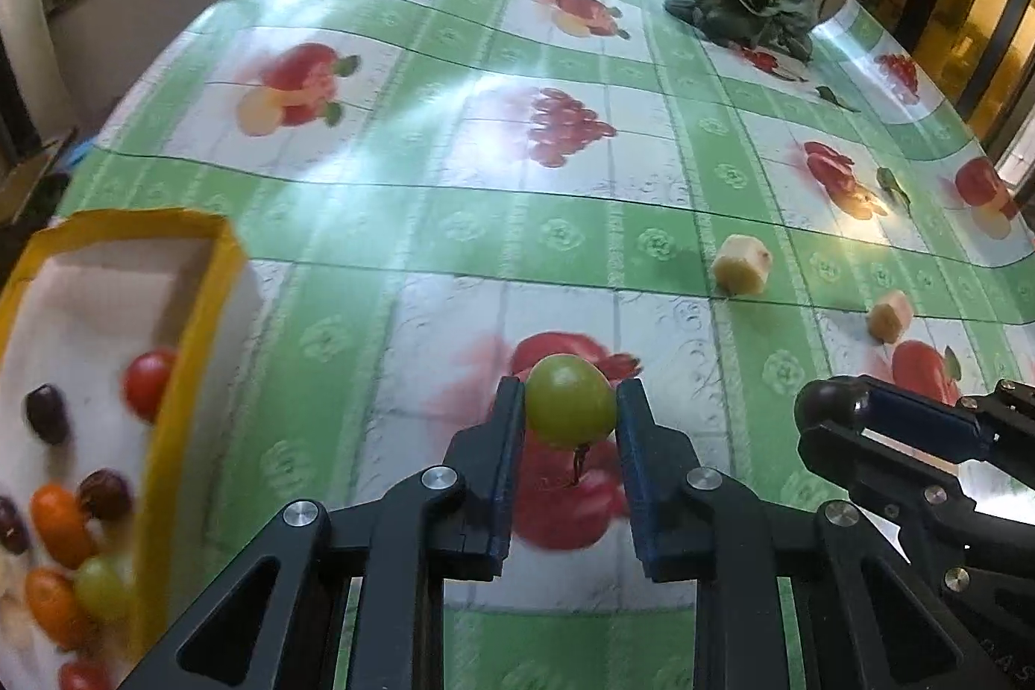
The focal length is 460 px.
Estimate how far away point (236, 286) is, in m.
0.158
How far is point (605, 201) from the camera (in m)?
0.245
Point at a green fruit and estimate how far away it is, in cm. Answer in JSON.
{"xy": [567, 394], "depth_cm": 11.2}
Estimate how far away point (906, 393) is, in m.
0.123
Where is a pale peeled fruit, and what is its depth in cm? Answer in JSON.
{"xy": [741, 266], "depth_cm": 20.3}
